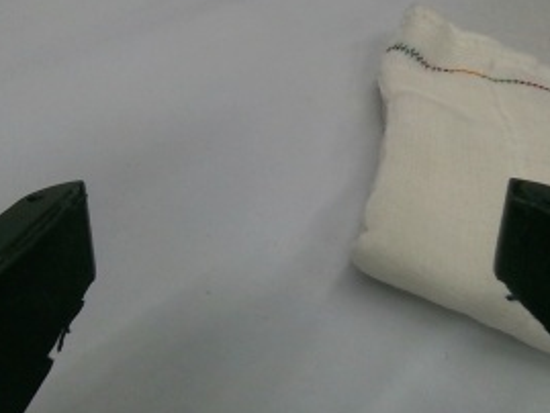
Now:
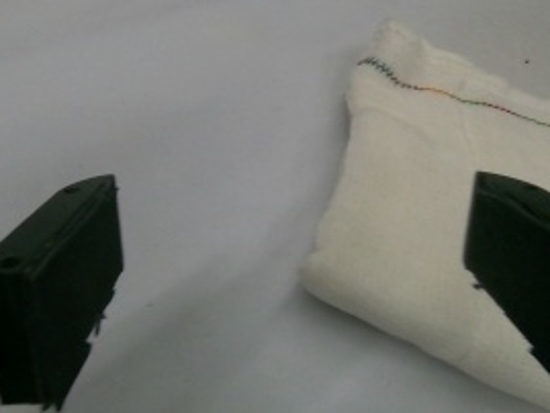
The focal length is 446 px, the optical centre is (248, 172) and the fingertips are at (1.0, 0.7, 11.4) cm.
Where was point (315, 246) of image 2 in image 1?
[365, 227]
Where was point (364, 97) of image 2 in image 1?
[397, 81]
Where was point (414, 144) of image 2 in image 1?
[451, 123]
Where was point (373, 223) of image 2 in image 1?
[420, 201]
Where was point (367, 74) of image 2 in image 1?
[397, 60]
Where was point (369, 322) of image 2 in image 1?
[423, 296]
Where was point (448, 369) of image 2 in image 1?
[507, 338]
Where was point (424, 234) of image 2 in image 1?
[471, 209]
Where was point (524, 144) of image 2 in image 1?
out of view
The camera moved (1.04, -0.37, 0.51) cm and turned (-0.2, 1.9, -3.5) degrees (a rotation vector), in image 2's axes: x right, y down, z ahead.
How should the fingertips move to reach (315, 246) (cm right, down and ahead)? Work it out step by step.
In image 1: (365, 227)
Lens distortion: small
Corrected for the turn = (365, 227) rotated by (0.2, -1.9, 3.5) degrees = (346, 232)
Disparity in x = 346 - 315 = 31 px
Pixels from centre = 346 - 248 = 98 px
Depth = (focal length * move right - pixels from centre * move ahead) / disparity = (446 * 1.04 - 98 * 0.51) / 31 = (463.84 - 49.98) / 31 = 413.86 / 31 = 13.4 cm
Right of the camera = (x - centre x) * depth / focal length = (315 - 248) * 13.4 / 446 = 2.0 cm
Down from the camera = (y - centre y) * depth / focal length = (246 - 172) * 13.4 / 446 = 2.2 cm
From the fingertips = (right, down, depth) - fingertips = (2.0, 2.2, 13.4) - (1.0, 0.7, 11.4) = (1.0, 1.5, 2.0) cm
Is that point where the fingertips would close? no
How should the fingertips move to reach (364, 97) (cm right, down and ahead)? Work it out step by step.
In image 1: (397, 81)
Lens distortion: small
Corrected for the turn = (397, 81) rotated by (0.2, -1.9, 3.5) degrees = (386, 89)
Disparity in x = 386 - 364 = 22 px
Pixels from centre = 386 - 248 = 138 px
Depth = (focal length * move right - pixels from centre * move ahead) / disparity = (446 * 1.04 - 138 * 0.51) / 22 = (463.84 - 70.38) / 22 = 393.46 / 22 = 17.9 cm
Right of the camera = (x - centre x) * depth / focal length = (364 - 248) * 17.9 / 446 = 4.7 cm
Down from the camera = (y - centre y) * depth / focal length = (97 - 172) * 17.9 / 446 = -3.0 cm
From the fingertips = (right, down, depth) - fingertips = (4.7, -3.0, 17.9) - (1.0, 0.7, 11.4) = (3.7, -3.7, 6.5) cm
Is that point where the fingertips would close? no
